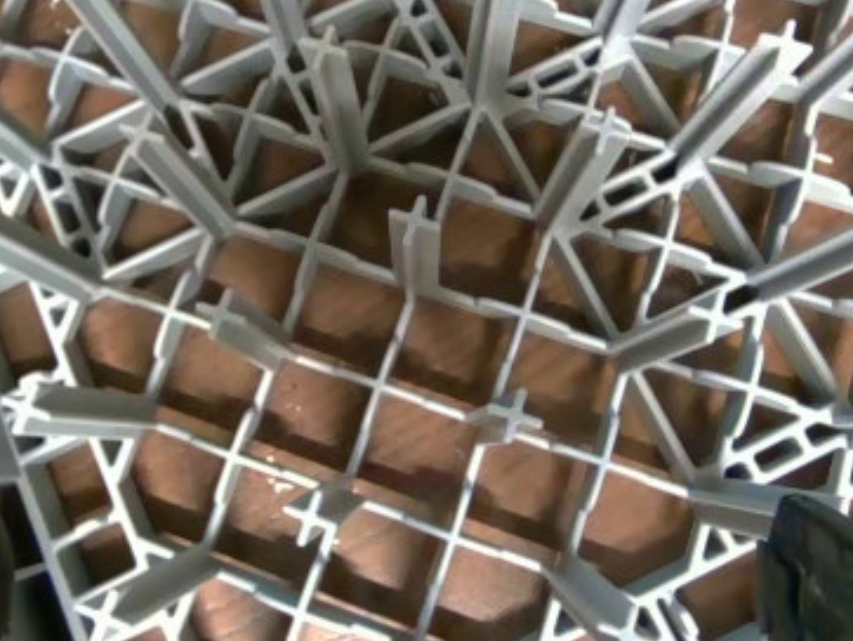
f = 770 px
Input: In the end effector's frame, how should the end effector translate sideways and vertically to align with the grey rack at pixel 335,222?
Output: 0.6 inches left / 1.0 inches down
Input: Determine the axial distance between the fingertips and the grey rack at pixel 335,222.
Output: 7.7 inches
